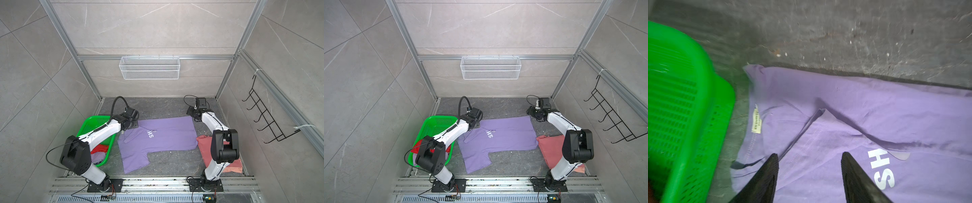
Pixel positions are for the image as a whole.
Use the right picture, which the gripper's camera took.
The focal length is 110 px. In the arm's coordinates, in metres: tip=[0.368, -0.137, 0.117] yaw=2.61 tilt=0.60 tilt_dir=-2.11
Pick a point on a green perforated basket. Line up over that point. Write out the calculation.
Green perforated basket: at (692, 88)
Spot straight below the gripper: (808, 137)
Error right in the picture ~ -0.205 m
Error up in the picture ~ 0.080 m
Picture right, in the arm's axes = (cos(yaw), sin(yaw)) = (cos(2.61), sin(2.61)) = (-0.862, 0.507)
Picture up, in the arm's axes = (-sin(yaw), cos(yaw)) = (-0.507, -0.862)
Move = error right * picture right + error up * picture up = -0.205 * (-0.862, 0.507) + 0.080 * (-0.507, -0.862) = (0.136, -0.173) m
Goal = tip + move = (0.368, -0.137) + (0.136, -0.173) = (0.504, -0.310) m
Length of the move = sqrt(0.136**2 + (-0.173)**2) = 0.220 m
Already lined up (within 0.02 m)? 0.220 >= 0.02, so no
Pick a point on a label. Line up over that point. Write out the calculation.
Label: at (756, 121)
Spot straight below the gripper: (808, 137)
Error right in the picture ~ -0.091 m
Error up in the picture ~ 0.027 m
Picture right, in the arm's axes = (cos(yaw), sin(yaw)) = (cos(2.61), sin(2.61)) = (-0.862, 0.507)
Picture up, in the arm's axes = (-sin(yaw), cos(yaw)) = (-0.507, -0.862)
Move = error right * picture right + error up * picture up = -0.091 * (-0.862, 0.507) + 0.027 * (-0.507, -0.862) = (0.065, -0.069) m
Goal = tip + move = (0.368, -0.137) + (0.065, -0.069) = (0.433, -0.206) m
Length of the move = sqrt(0.065**2 + (-0.069)**2) = 0.095 m
Already lined up (within 0.02 m)? 0.095 >= 0.02, so no
